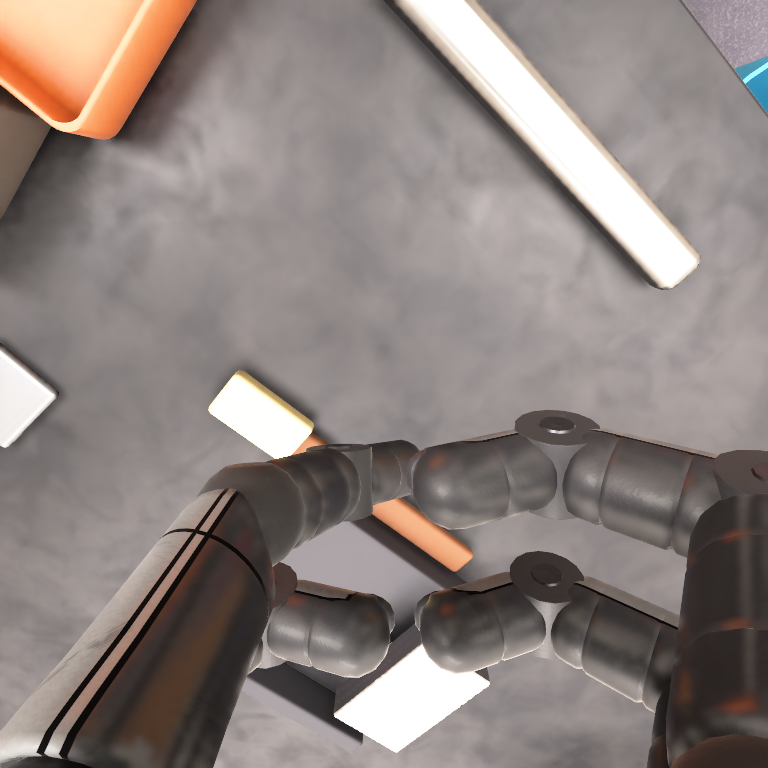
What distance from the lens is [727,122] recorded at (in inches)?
8.03

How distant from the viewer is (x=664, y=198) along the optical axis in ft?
0.706

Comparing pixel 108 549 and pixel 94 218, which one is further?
pixel 108 549

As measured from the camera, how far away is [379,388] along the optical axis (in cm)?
25.0

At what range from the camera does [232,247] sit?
22.5 cm

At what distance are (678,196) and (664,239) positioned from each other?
0.092ft

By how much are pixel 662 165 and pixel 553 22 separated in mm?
77

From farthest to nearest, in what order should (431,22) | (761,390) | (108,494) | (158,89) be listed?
1. (108,494)
2. (761,390)
3. (158,89)
4. (431,22)

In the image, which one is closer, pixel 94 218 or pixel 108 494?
pixel 94 218

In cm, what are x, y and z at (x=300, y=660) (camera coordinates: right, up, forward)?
(-1.8, -5.8, 9.9)

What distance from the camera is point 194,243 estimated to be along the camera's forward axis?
0.224 meters

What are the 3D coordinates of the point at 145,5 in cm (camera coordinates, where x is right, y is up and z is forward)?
(-8.4, 13.4, 16.6)

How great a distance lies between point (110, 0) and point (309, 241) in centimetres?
11.8

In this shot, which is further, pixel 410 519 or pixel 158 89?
pixel 410 519

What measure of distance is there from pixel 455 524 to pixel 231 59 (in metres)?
0.212

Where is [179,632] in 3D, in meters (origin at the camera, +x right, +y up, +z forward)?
(-0.022, -0.027, 0.051)

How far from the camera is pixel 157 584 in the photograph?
0.056 m

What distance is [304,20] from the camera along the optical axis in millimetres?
192

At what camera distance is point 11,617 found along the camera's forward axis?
311 mm

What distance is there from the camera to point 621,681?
0.293 ft

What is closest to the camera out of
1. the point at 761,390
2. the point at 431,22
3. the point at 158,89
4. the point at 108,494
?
the point at 431,22

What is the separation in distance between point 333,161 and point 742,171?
0.602ft

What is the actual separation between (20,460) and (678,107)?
377 millimetres
